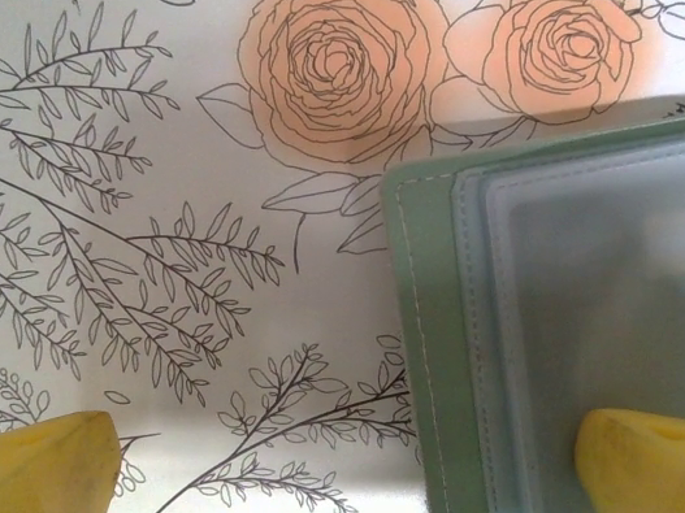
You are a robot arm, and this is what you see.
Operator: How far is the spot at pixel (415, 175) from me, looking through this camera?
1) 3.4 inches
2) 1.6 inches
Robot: 1) 3.4 inches
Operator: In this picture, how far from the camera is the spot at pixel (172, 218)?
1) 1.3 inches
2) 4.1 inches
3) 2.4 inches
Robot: 2) 4.1 inches
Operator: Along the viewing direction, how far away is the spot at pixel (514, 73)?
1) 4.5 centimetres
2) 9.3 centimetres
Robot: 2) 9.3 centimetres
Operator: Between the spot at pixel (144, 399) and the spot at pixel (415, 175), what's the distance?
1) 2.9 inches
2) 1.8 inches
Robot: 1) 2.9 inches
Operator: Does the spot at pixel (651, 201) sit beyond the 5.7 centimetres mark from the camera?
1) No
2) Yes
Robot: 2) Yes
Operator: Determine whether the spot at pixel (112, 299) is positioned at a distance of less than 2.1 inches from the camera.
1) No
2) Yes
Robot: 1) No
